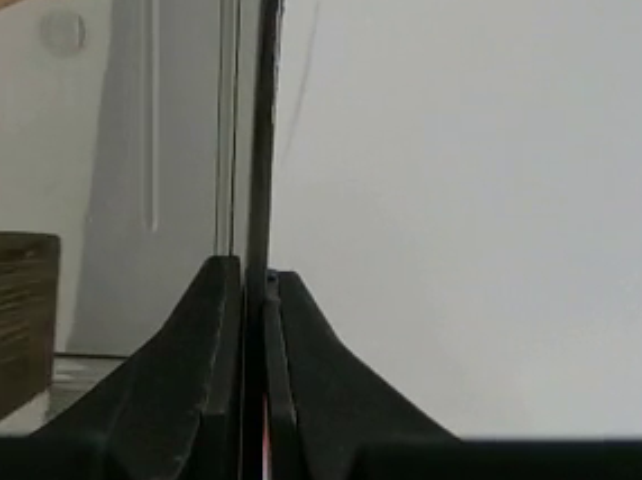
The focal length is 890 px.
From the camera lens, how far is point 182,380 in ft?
0.300

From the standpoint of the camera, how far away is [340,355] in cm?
10.1

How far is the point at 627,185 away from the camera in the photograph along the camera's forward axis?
0.522m

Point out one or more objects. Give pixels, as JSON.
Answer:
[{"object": "bin", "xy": [191, 7]}]

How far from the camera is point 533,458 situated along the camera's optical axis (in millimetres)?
35

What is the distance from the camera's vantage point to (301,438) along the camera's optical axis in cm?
7.6

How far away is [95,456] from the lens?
0.034 metres

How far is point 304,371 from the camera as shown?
9.5 centimetres

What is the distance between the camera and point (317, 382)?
0.092 meters

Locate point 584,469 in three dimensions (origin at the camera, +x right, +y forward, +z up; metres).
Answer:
(0.010, 0.035, -0.009)
